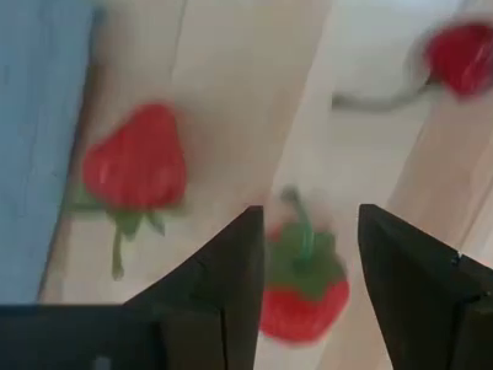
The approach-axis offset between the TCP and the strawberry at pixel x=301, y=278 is 16 millimetres.
